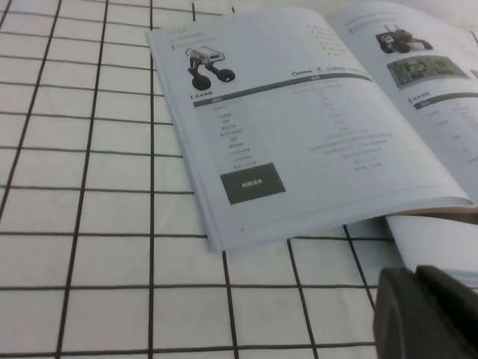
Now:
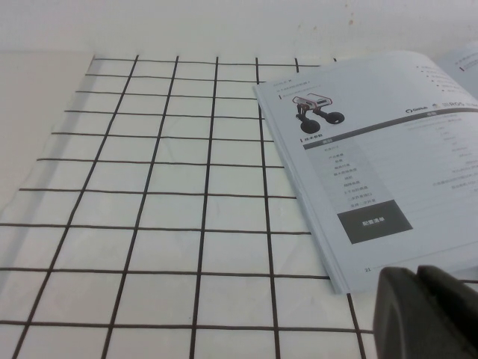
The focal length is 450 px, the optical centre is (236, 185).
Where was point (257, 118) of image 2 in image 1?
[148, 69]
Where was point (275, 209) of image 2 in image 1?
[161, 168]
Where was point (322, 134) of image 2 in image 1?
[212, 92]
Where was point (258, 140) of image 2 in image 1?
[148, 93]
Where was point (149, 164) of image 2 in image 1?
[24, 115]
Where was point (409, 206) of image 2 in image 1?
[285, 168]
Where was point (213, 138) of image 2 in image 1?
[99, 89]
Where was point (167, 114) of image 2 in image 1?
[48, 59]
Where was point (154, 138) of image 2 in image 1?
[32, 86]
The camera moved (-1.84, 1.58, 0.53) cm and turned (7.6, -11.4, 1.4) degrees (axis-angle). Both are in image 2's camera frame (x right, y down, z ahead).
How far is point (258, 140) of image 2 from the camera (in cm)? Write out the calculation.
In image 1: (148, 93)
Lens distortion: small
With the camera's turn undone = (148, 93) rotated by (-7.6, 11.4, -1.4) degrees = (238, 156)
Shift in x = 238 - 258 = -20 px
Pixels from centre = 238 - 236 = 2 px
Depth = (focal length * move right - pixels from centre * move ahead) / shift = (450 * (-1.84) - 2 * 0.53) / (-20) = (-828 - 1.06) / (-20) = -829.06 / (-20) = 41.5 cm
